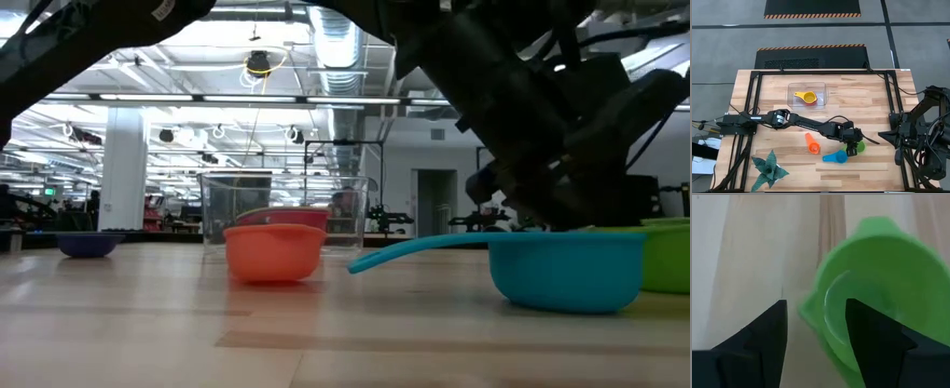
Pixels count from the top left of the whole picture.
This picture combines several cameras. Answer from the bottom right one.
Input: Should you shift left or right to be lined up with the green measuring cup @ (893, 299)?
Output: I'm going with right.
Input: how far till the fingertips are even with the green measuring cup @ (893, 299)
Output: 0.8 inches from the fingertips.
